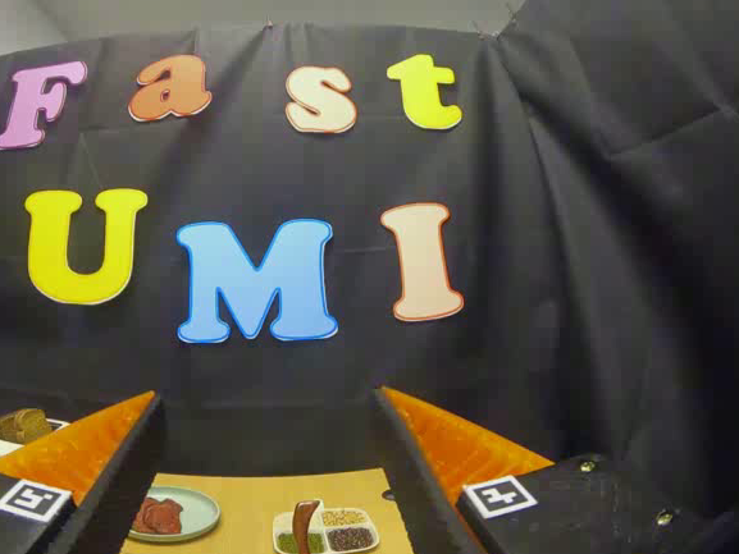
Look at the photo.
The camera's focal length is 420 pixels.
1. Tell me the distance from the viewpoint to the surface at (441,132). Report lengths in inches. Return JSON.
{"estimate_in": 42.9}
2. Identify whichever of the surface at (432,1) and the surface at (27,323) lies farther from the camera. Return JSON.
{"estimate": "surface at (432,1)"}
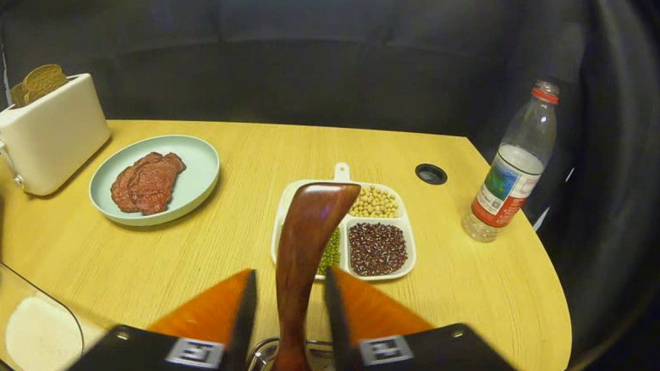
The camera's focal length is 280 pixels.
3. Tell me the distance from the viewpoint to the wooden spoon @ (298,272). Report lengths in inches. Return JSON.
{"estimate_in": 4.4}
4. Identify whichever of the worktop @ (219,254) and the surface at (431,319) lies farther from the camera. Return JSON.
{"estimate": "worktop @ (219,254)"}
